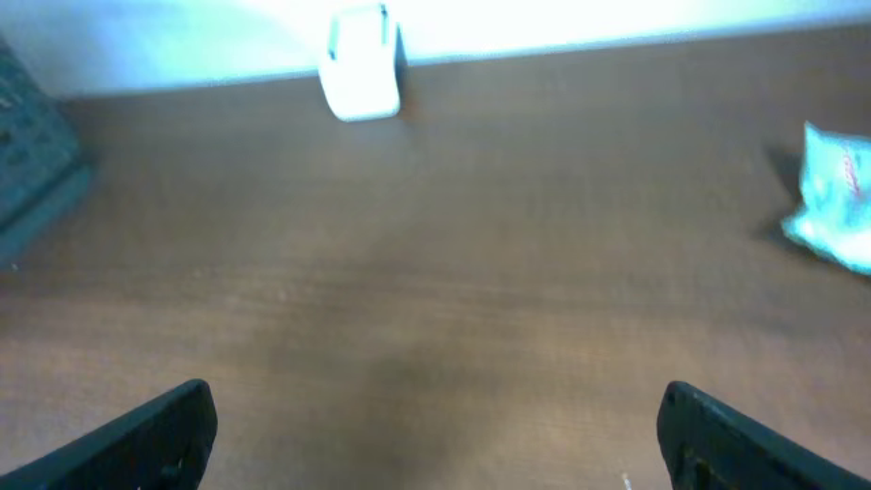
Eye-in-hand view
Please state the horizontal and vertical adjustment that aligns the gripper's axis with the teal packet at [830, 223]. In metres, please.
Right: 0.261 m, down: 0.037 m.
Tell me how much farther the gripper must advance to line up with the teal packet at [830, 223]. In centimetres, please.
Around 19.8 cm.
